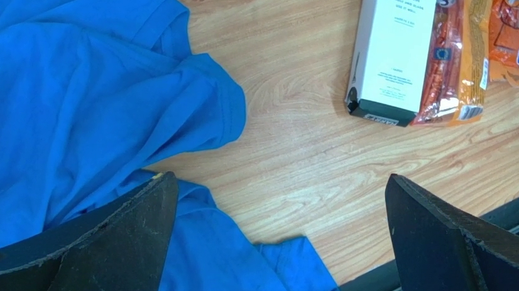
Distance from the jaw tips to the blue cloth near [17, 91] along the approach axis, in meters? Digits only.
0.108

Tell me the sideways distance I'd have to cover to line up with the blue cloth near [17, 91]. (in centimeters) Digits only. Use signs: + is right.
-17.4

